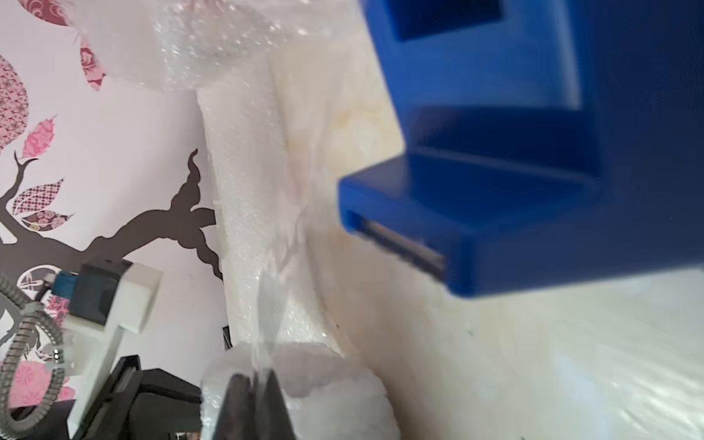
sensor-to-point at (8, 114) distance:
52.0 centimeters
foreground pick, the point at (108, 155) vs the point at (681, 375):
The point at (681, 375)
z offset the point at (66, 413) from the point at (626, 387):
9.6 centimeters
nearer of the point at (249, 372) and the point at (185, 188):
The point at (249, 372)
3D dist the point at (626, 387) to the point at (681, 375):
1.5 centimeters
dist the point at (249, 372) to the point at (185, 188):
53.7 centimeters
